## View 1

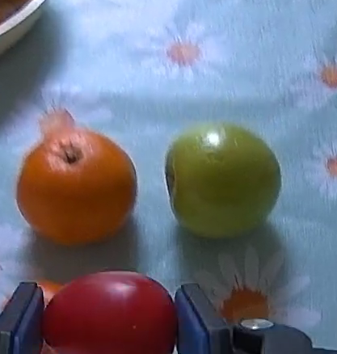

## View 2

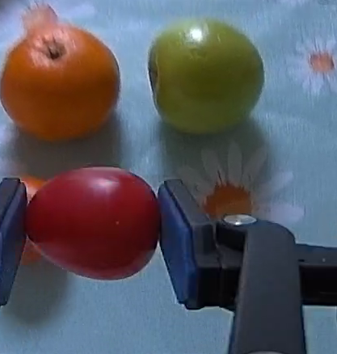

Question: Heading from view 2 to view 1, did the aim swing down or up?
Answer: up

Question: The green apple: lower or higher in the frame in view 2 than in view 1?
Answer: higher

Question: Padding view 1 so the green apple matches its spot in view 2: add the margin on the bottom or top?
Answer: bottom

